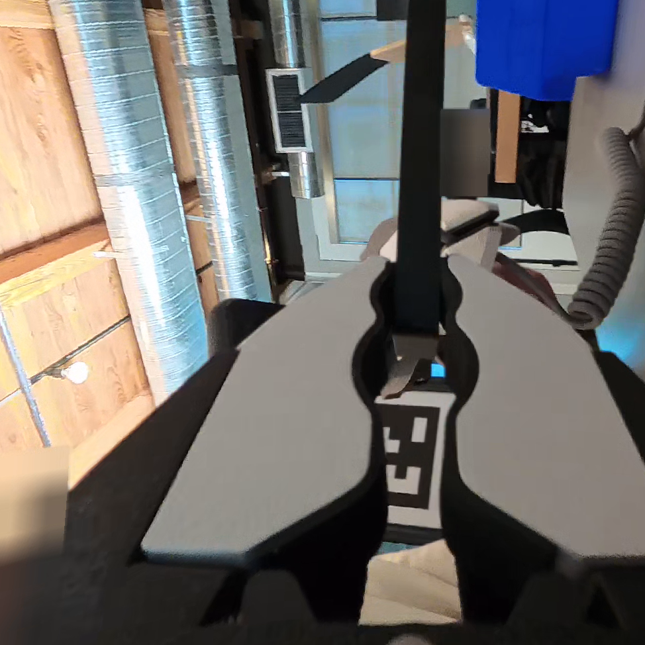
By my estimate, the point at (126,426) is 13.7 ft from the camera.
The camera is separated from the point at (404,120) by 0.4 ft.
Looking through the camera, the point at (616,469) is about 0.2 ft away.
Relative to the camera, the point at (304,16) sits at a depth of 14.8 ft.
Of the point at (127,479) and the point at (220,181), the camera is farther from the point at (220,181).
The range from the camera to the point at (102,446) is 13.1 ft.
Measured point to point, the point at (127,479) and the point at (102,446) are 13.9 ft apart.
